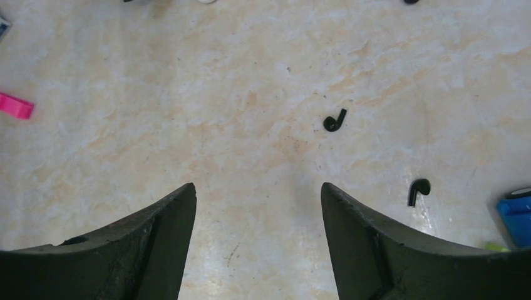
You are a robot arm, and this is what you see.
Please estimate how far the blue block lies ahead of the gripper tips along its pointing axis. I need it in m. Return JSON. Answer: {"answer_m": 0.025}
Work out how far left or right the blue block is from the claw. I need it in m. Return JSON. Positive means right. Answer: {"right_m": 0.218}
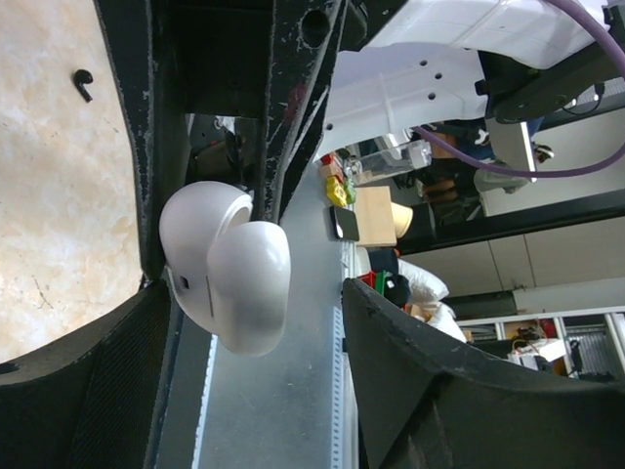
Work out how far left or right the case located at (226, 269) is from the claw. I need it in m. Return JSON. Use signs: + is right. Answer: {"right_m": -0.008}
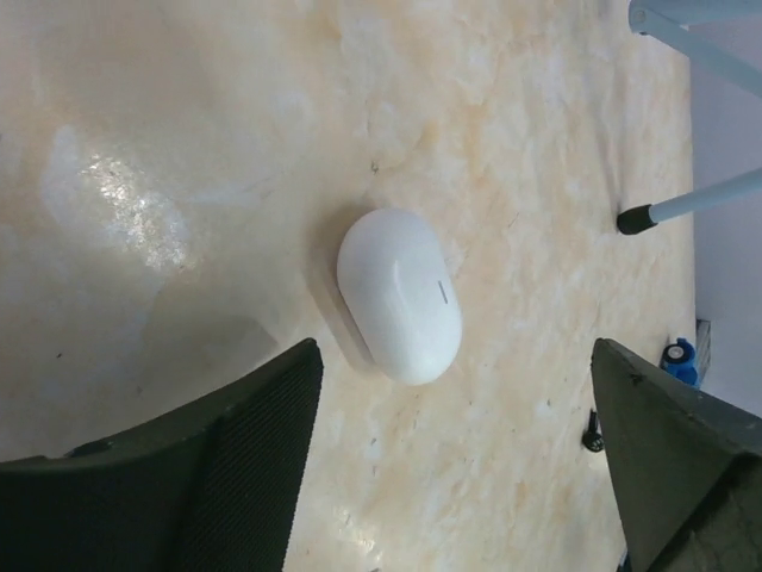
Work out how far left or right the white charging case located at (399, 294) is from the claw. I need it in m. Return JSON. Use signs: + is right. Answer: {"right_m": -0.018}
